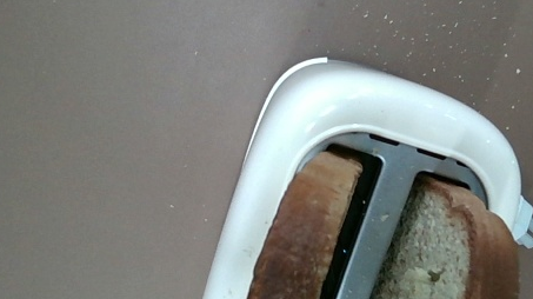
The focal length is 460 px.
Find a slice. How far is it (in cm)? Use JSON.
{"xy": [294, 261], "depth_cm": 12.7}
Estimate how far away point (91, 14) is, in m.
0.33
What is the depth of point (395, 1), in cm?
33.8
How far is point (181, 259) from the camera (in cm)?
36.3
